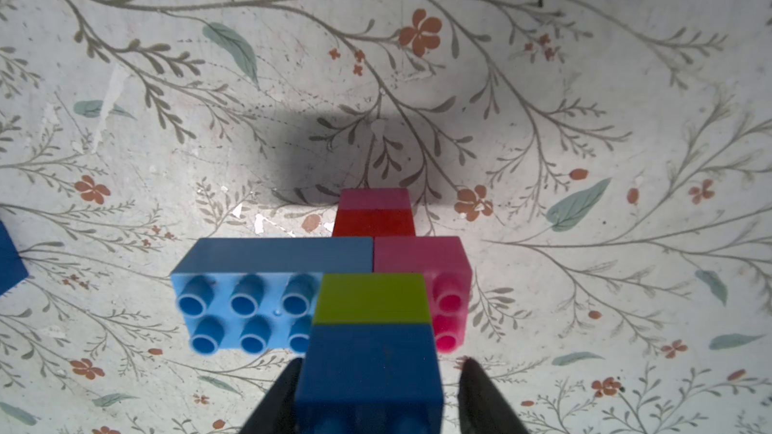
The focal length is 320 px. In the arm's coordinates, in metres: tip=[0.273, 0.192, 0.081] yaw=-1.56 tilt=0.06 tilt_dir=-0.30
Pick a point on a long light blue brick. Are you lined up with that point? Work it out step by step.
Long light blue brick: pixel (248, 293)
Spot straight below the gripper: (389, 375)
Error right in the image ≈ -0.043 m
Error up in the image ≈ 0.017 m
Image right, in the arm's axes = (cos(yaw), sin(yaw)) = (cos(-1.56), sin(-1.56)) = (0.011, -1.000)
Image up, in the arm's axes = (-sin(yaw), cos(yaw)) = (1.000, 0.011)
Move = error right · image right + error up · image up = -0.043 · (0.011, -1.000) + 0.017 · (1.000, 0.011) = (0.017, 0.043) m
New position = tip + move = (0.273, 0.192) + (0.017, 0.043) = (0.290, 0.235) m
Length of the move = √(0.017² + 0.043²) = 0.046 m
Lined up (within 0.02 m)? 0.046 ≥ 0.02, so no
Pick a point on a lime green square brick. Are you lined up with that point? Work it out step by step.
Lime green square brick: pixel (372, 299)
Spot straight below the gripper: (389, 375)
Error right in the image ≈ -0.005 m
Error up in the image ≈ 0.022 m
Image right, in the arm's axes = (cos(yaw), sin(yaw)) = (cos(-1.56), sin(-1.56)) = (0.011, -1.000)
Image up, in the arm's axes = (-sin(yaw), cos(yaw)) = (1.000, 0.011)
Move = error right · image right + error up · image up = -0.005 · (0.011, -1.000) + 0.022 · (1.000, 0.011) = (0.022, 0.005) m
New position = tip + move = (0.273, 0.192) + (0.022, 0.005) = (0.295, 0.197) m
Length of the move = √(0.022² + 0.005²) = 0.023 m
Lined up (within 0.02 m)? 0.023 ≥ 0.02, so no
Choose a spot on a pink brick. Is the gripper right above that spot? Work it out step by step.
Pink brick: pixel (447, 282)
Spot straight below the gripper: (389, 375)
Error right in the image ≈ 0.018 m
Error up in the image ≈ 0.019 m
Image right, in the arm's axes = (cos(yaw), sin(yaw)) = (cos(-1.56), sin(-1.56)) = (0.011, -1.000)
Image up, in the arm's axes = (-sin(yaw), cos(yaw)) = (1.000, 0.011)
Move = error right · image right + error up · image up = 0.018 · (0.011, -1.000) + 0.019 · (1.000, 0.011) = (0.019, -0.018) m
New position = tip + move = (0.273, 0.192) + (0.019, -0.018) = (0.292, 0.174) m
Length of the move = √(0.019² + (-0.018)²) = 0.026 m
Lined up (within 0.02 m)? 0.026 ≥ 0.02, so no
